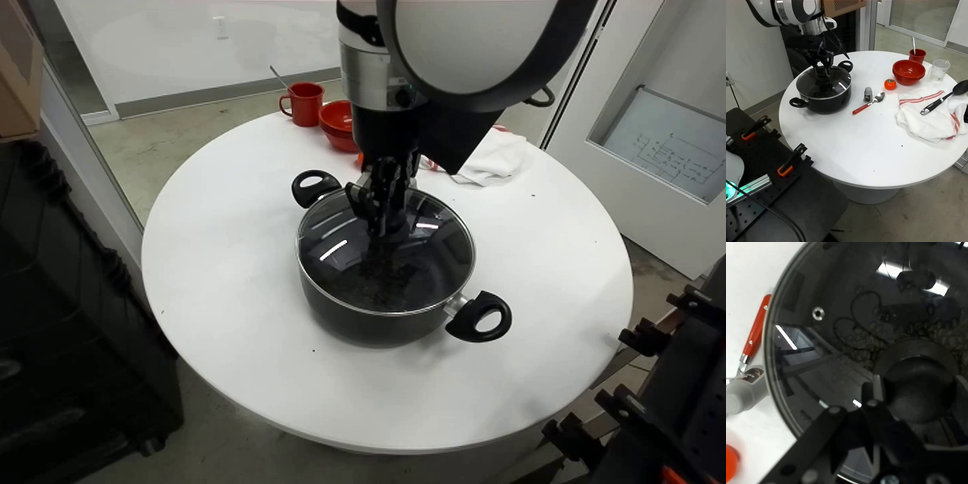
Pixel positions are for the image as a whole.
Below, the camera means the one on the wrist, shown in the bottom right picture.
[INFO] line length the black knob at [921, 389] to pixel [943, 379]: 1.6 centimeters
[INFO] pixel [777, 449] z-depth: 38.9 centimeters
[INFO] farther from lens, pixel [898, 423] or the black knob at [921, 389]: The black knob at [921, 389]
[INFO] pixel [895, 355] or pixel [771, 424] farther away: Pixel [771, 424]
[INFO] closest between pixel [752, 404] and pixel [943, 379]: Pixel [943, 379]
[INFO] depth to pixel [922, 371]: 16.1 centimeters
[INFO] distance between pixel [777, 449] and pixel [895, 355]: 28.9 centimeters
